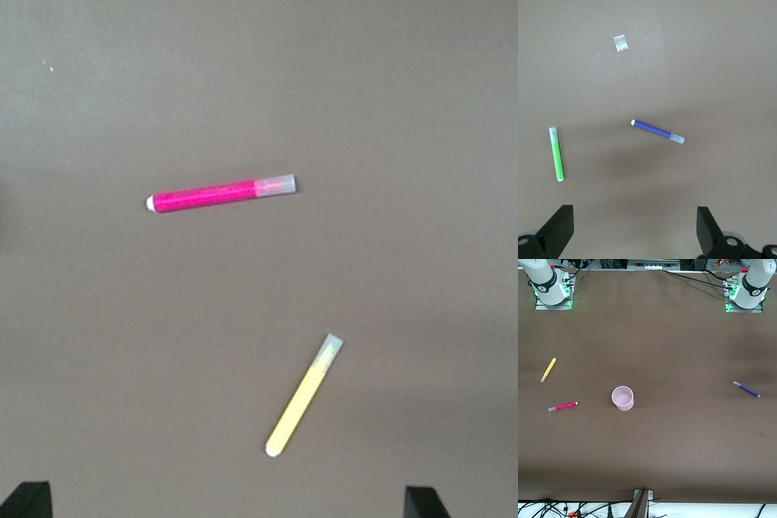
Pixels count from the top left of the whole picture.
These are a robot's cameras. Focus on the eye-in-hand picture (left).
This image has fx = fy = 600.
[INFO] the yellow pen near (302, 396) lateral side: Right.
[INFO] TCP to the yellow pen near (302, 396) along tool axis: 15.5 inches.
